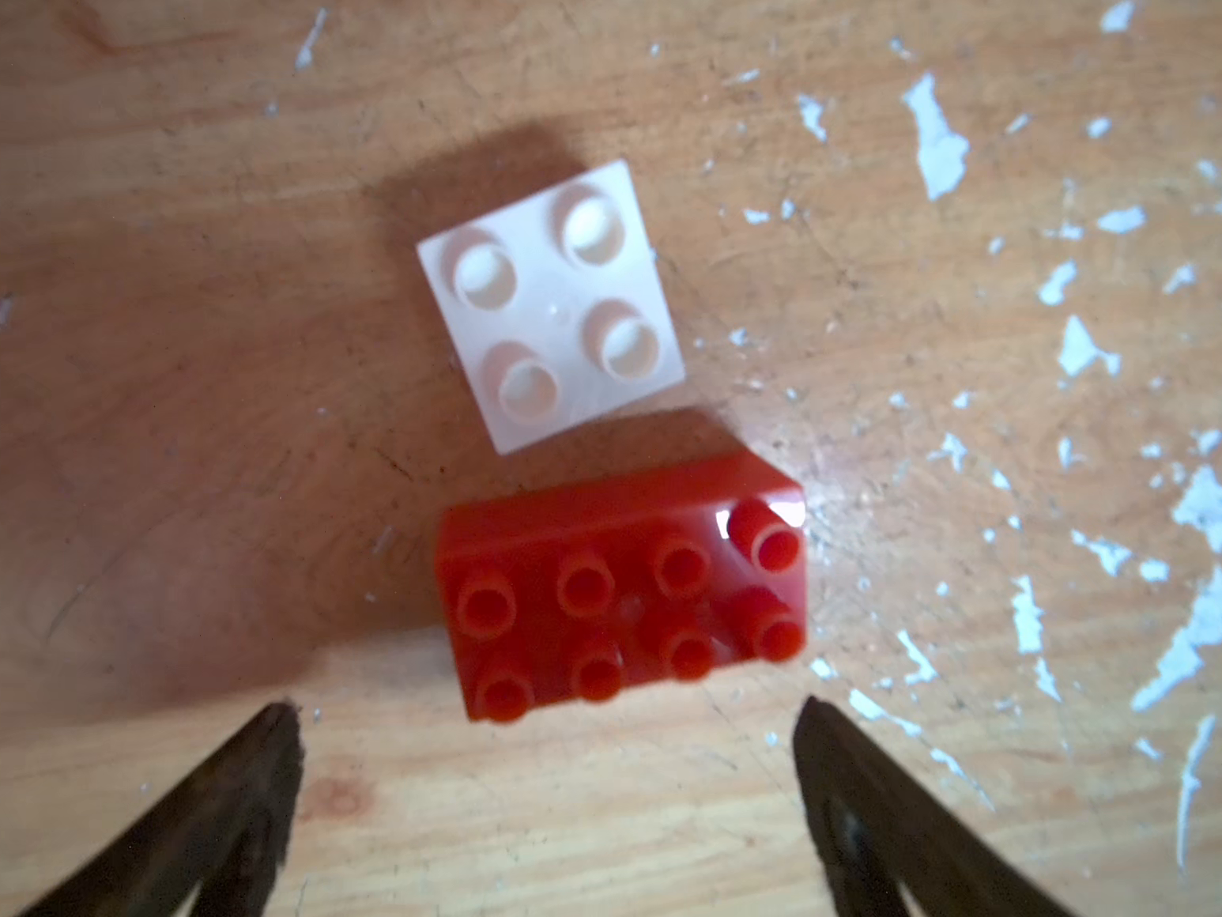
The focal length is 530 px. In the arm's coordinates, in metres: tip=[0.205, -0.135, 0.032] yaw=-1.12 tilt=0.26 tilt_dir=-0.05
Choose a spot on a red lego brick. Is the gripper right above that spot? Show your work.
Red lego brick: at (623, 593)
Going straight down, the gripper lands at: (529, 656)
Offset right in the picture ≈ 0.014 m
Offset up in the picture ≈ 0.024 m
Picture right, in the arm's axes = (cos(yaw), sin(yaw)) = (cos(-1.12), sin(-1.12)) = (0.436, -0.900)
Picture up, in the arm's axes = (-sin(yaw), cos(yaw)) = (0.900, 0.436)
Move = offset right · picture right + offset up · picture up = 0.014 · (0.436, -0.900) + 0.024 · (0.900, 0.436) = (0.028, -0.002) m
Goal = tip + move = (0.205, -0.135) + (0.028, -0.002) = (0.233, -0.137) m
Distance to move = √(0.028² + (-0.002)²) = 0.028 m
Lined up (within 0.02 m)? 0.028 ≥ 0.02, so no
